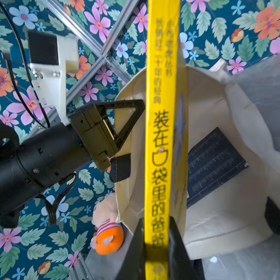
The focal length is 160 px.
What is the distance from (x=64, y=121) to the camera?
0.597ft

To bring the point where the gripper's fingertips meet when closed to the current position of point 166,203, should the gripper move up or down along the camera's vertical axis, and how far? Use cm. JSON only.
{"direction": "up", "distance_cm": 2.3}

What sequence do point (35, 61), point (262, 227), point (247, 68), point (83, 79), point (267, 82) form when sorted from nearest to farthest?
1. point (35, 61)
2. point (262, 227)
3. point (267, 82)
4. point (247, 68)
5. point (83, 79)

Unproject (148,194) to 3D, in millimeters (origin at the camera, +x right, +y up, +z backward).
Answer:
(4, -21, -66)

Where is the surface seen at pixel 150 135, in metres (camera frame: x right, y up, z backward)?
(0.005, 0.002, -0.062)

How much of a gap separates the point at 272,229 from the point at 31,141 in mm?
341

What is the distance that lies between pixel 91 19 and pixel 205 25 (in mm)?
456

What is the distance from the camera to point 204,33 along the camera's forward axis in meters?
0.483

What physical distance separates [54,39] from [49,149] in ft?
0.349

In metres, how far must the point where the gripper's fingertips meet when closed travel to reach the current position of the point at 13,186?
0.150

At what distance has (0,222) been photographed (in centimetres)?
17.4

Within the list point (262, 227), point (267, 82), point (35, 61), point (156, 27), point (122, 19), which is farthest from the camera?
point (122, 19)

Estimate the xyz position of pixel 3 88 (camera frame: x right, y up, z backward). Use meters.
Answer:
(-0.497, 0.176, -0.611)

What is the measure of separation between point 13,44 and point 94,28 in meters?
0.306

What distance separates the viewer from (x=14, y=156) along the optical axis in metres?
0.169

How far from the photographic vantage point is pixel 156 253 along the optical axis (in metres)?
0.070

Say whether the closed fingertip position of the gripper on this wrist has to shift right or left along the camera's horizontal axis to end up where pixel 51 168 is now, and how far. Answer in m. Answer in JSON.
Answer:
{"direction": "left", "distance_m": 0.103}

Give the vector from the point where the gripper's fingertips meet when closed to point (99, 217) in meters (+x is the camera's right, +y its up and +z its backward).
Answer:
(-0.134, -0.183, -0.421)

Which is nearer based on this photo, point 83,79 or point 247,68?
point 247,68

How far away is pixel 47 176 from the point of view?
0.179m

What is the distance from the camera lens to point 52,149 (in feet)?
0.579

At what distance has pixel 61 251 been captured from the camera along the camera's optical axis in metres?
0.657

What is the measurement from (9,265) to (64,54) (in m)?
0.736

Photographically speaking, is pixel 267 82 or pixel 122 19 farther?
pixel 122 19

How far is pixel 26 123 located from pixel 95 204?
41.3 cm

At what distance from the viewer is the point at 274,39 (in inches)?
15.72
